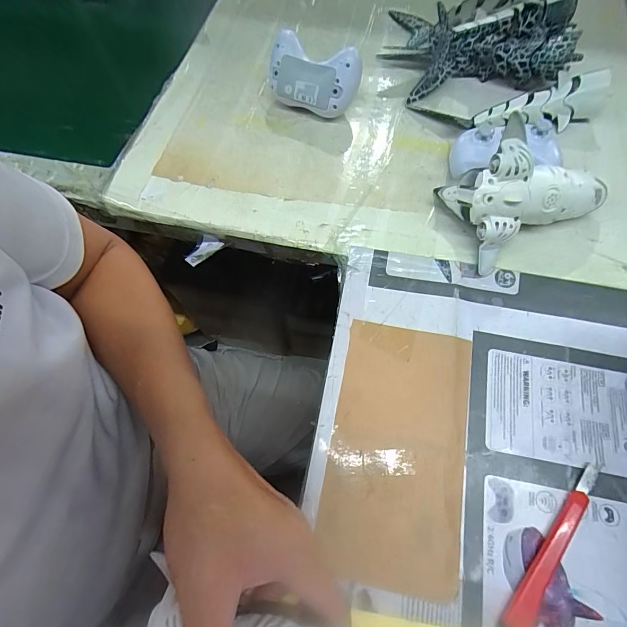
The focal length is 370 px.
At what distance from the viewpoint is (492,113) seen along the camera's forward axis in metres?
0.436

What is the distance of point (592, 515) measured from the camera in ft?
0.952

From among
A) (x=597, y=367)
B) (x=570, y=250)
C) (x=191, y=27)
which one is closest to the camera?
(x=597, y=367)

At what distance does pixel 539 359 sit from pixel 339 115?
0.355 metres

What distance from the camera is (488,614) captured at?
10.54 inches

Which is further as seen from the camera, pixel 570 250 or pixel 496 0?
pixel 496 0

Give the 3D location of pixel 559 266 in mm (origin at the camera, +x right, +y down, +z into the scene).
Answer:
(242, -46, 362)

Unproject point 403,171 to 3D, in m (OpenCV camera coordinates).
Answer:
(0.102, -0.161, 0.418)

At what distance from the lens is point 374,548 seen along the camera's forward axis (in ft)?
0.937

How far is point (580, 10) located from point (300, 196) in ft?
1.231

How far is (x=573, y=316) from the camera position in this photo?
1.141 ft

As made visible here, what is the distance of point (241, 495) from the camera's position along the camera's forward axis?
0.232 m

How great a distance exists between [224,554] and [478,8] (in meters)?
0.642

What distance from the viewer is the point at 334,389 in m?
0.332

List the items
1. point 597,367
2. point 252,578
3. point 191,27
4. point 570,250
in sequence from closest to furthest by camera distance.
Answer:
1. point 252,578
2. point 597,367
3. point 570,250
4. point 191,27

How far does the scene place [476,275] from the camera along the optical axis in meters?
0.365

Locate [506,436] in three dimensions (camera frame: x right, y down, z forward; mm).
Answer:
(165, 105, 314)

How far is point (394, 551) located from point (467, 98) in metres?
0.523

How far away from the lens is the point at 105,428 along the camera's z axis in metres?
0.297

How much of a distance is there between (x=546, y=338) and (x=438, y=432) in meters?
0.138

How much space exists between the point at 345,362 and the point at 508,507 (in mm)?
174

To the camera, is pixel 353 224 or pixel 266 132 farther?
pixel 266 132
